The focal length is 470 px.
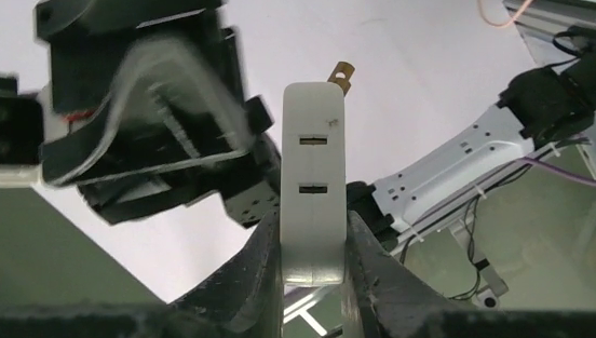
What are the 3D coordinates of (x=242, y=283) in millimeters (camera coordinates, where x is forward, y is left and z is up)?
(83, 10, -20)

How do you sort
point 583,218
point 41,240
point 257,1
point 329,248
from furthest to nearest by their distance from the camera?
point 583,218, point 41,240, point 257,1, point 329,248

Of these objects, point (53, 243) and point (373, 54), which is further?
point (53, 243)

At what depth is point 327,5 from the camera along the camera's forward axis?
797mm

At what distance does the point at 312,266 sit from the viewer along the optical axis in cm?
11.7

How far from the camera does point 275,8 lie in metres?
0.798

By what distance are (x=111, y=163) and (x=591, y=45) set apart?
584 millimetres

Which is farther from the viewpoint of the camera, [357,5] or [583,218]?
[583,218]

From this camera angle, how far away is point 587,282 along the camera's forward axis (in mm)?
2629

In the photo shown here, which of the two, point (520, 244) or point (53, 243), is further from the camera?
point (520, 244)

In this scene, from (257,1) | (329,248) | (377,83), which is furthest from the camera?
(377,83)

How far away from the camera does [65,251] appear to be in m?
1.174

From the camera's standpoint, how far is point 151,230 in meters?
0.985

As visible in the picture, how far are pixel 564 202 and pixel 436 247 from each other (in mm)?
1991

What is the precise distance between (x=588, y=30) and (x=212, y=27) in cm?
51.6

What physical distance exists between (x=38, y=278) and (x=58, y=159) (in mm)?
1160

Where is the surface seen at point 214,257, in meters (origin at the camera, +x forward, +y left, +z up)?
(1.017, 0.180, -0.191)

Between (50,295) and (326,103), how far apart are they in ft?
4.355

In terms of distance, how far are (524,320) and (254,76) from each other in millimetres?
840

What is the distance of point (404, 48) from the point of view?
831 millimetres

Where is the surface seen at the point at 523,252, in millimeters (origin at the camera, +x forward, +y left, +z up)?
(2688, -1329, -489)

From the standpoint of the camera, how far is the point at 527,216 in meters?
2.655

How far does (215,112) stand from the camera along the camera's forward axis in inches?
7.92
